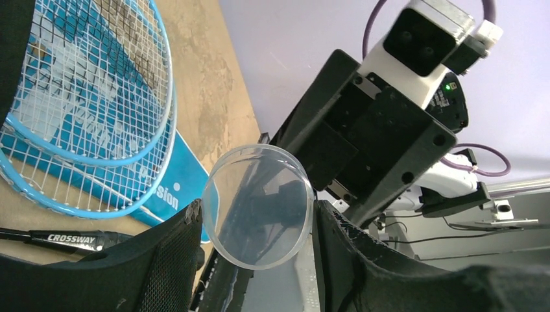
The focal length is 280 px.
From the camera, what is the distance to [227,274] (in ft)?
1.49

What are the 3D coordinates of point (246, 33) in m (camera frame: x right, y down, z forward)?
(-0.080, -0.309, 0.687)

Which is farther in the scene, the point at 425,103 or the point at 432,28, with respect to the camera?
the point at 425,103

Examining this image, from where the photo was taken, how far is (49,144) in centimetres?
19.0

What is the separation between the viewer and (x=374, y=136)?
210 mm

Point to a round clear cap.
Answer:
(258, 206)

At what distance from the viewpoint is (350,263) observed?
89 mm

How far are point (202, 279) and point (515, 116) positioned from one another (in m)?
0.81

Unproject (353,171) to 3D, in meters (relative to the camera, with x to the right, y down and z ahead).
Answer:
(0.061, 0.010, 0.228)

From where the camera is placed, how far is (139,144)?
0.945ft

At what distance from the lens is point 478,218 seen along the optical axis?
827 mm

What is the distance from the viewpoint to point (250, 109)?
73.4 cm

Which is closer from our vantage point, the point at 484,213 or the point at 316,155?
the point at 316,155

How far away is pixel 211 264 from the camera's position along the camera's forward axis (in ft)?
1.38

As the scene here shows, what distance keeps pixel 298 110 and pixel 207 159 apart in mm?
308

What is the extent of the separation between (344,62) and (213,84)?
0.39 metres

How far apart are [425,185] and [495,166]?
1.665 feet

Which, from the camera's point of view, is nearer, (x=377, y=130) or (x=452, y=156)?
(x=377, y=130)
